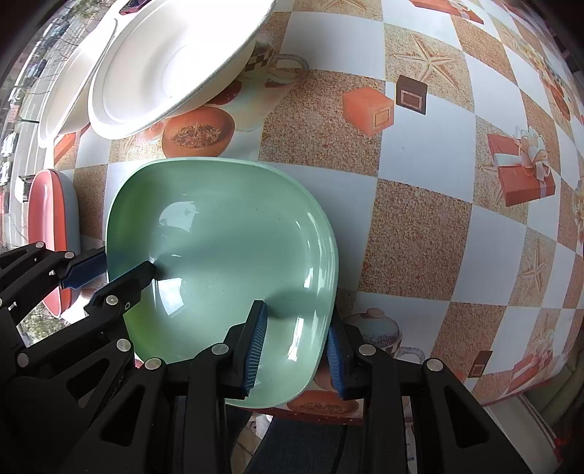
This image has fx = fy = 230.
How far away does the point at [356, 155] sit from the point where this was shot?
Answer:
11.9 cm
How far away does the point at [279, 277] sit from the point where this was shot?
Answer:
13.2 cm
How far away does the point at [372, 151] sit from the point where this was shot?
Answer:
11.7 cm
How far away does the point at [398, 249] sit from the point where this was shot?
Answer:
12.6 cm
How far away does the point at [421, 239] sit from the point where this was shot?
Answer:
12.2 cm
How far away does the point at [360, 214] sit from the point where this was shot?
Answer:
12.5 cm
